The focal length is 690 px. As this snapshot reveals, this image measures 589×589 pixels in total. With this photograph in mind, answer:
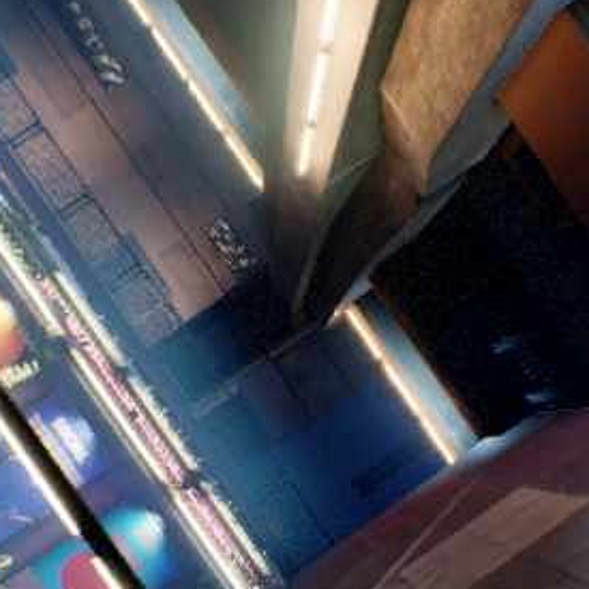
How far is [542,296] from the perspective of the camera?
16142mm

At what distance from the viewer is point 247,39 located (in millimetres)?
20796

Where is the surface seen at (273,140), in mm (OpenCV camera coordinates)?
(-576, -3790, 19053)

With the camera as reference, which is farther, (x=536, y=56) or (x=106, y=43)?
(x=106, y=43)

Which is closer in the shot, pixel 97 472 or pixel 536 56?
pixel 536 56

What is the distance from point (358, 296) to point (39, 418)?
1159 cm

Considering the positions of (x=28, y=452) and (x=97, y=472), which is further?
(x=97, y=472)

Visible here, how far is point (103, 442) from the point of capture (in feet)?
61.8

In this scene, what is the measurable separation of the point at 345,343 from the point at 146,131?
1705cm

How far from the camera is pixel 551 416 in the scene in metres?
17.3

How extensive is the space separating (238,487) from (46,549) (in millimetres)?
5681

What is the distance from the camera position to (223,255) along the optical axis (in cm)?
4229

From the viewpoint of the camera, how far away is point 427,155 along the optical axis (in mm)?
11677

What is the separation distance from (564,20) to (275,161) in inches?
463

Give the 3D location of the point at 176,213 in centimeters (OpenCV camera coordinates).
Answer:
(-694, -435, 4189)

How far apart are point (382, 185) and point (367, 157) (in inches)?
45.8

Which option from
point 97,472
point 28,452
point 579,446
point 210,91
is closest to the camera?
point 28,452

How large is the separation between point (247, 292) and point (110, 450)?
1209 cm

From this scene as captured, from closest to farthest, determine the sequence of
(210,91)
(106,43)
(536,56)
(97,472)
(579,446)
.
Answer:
(536,56) → (579,446) → (97,472) → (210,91) → (106,43)

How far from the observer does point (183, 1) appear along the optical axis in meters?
22.4

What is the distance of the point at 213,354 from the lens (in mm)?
28614

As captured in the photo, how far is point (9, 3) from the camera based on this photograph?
44.3 meters

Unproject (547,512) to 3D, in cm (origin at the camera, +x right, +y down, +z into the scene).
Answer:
(425, 370, 1108)
